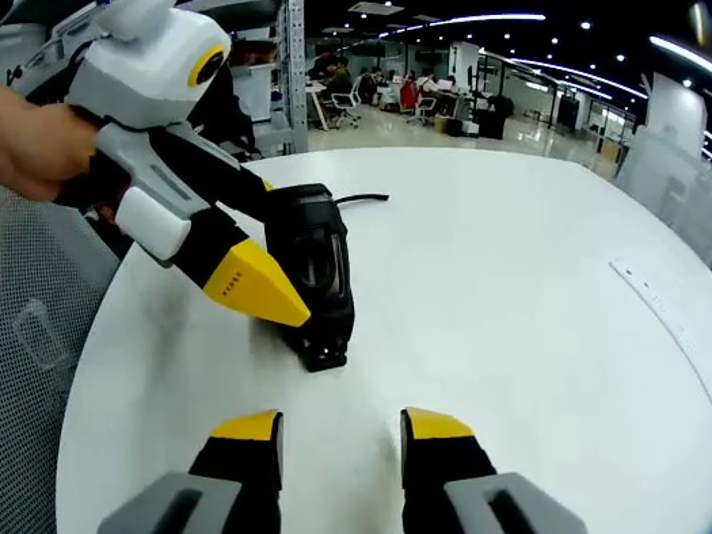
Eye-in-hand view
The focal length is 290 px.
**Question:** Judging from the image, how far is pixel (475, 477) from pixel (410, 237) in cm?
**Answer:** 24.4 cm

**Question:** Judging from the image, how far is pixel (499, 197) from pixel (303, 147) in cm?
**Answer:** 76.2 cm

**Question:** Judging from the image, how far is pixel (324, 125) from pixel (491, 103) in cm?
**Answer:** 298.2 cm

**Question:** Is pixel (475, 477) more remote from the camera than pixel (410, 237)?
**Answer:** no

